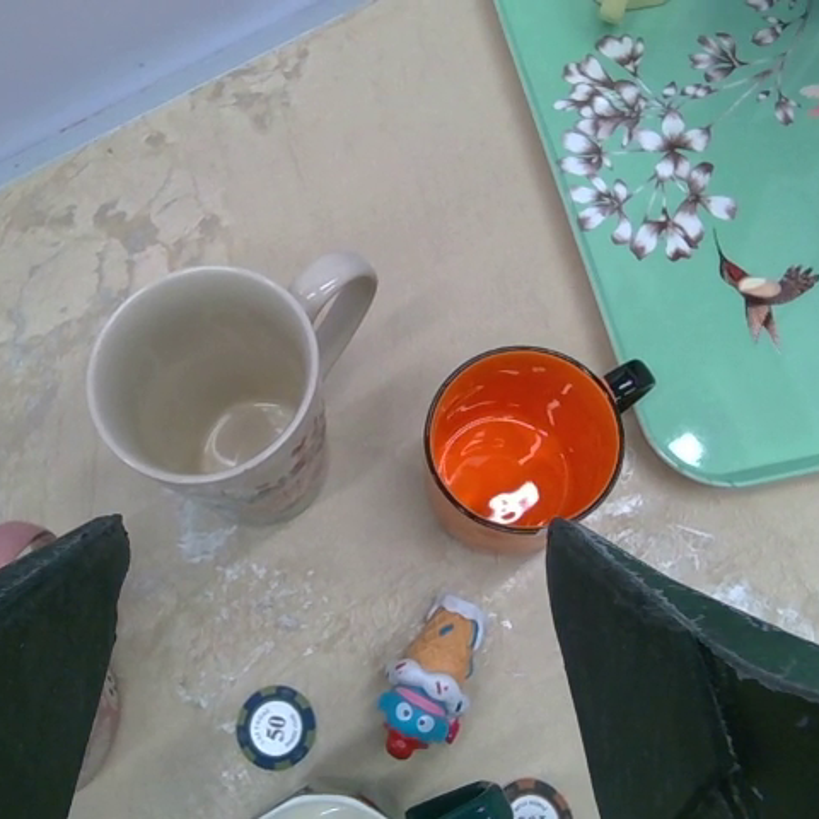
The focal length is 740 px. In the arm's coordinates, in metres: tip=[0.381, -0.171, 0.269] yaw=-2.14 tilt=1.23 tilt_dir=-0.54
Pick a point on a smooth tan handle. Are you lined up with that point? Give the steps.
Smooth tan handle: pixel (335, 289)
Where the gripper would land if lowered straight down: (385, 644)
Error right in the picture ≈ -0.017 m
Error up in the picture ≈ 0.135 m
Picture right, in the arm's axes = (cos(yaw), sin(yaw)) = (cos(-2.14), sin(-2.14)) = (-0.539, -0.842)
Picture up, in the arm's axes = (-sin(yaw), cos(yaw)) = (0.842, -0.539)
Move = error right · picture right + error up · picture up = -0.017 · (-0.539, -0.842) + 0.135 · (0.842, -0.539) = (0.123, -0.058) m
Goal = tip + move = (0.381, -0.171) + (0.123, -0.058) = (0.504, -0.229) m
Distance to move = √(0.123² + (-0.058)²) = 0.136 m
Lined up (within 0.02 m)? 0.136 ≥ 0.02, so no
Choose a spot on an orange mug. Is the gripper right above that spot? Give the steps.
Orange mug: pixel (521, 427)
Where the gripper would land if lowered straight down: (385, 644)
Error right in the picture ≈ 0.075 m
Error up in the picture ≈ 0.111 m
Picture right, in the arm's axes = (cos(yaw), sin(yaw)) = (cos(-2.14), sin(-2.14)) = (-0.539, -0.842)
Picture up, in the arm's axes = (-sin(yaw), cos(yaw)) = (0.842, -0.539)
Move = error right · picture right + error up · picture up = 0.075 · (-0.539, -0.842) + 0.111 · (0.842, -0.539) = (0.053, -0.123) m
Goal = tip + move = (0.381, -0.171) + (0.053, -0.123) = (0.434, -0.294) m
Distance to move = √(0.053² + (-0.123)²) = 0.134 m
Lined up (within 0.02 m)? 0.134 ≥ 0.02, so no
